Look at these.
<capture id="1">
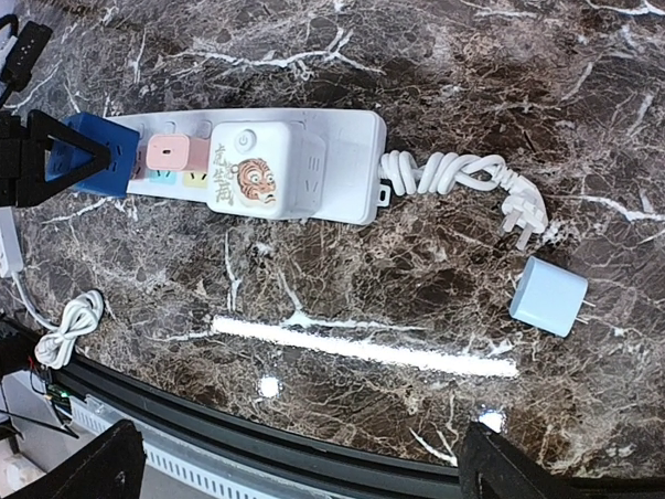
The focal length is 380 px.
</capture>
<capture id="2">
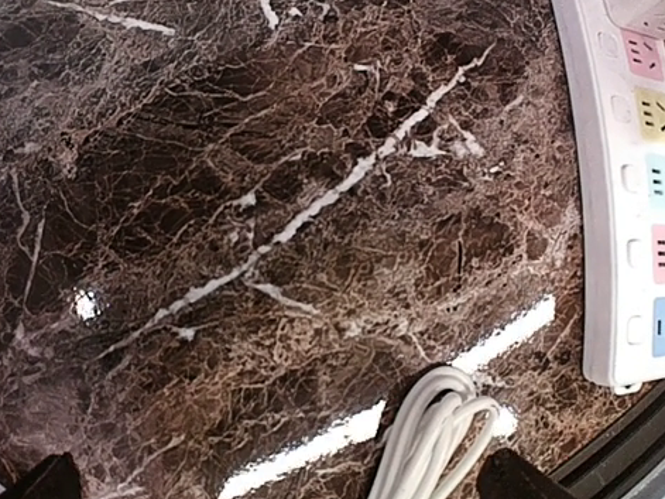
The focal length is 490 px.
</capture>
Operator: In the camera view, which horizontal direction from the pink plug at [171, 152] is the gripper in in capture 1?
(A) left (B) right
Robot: (B)
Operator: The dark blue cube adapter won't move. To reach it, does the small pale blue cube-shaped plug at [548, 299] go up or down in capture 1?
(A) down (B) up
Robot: (B)
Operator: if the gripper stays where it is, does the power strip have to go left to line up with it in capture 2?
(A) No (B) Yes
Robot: (B)
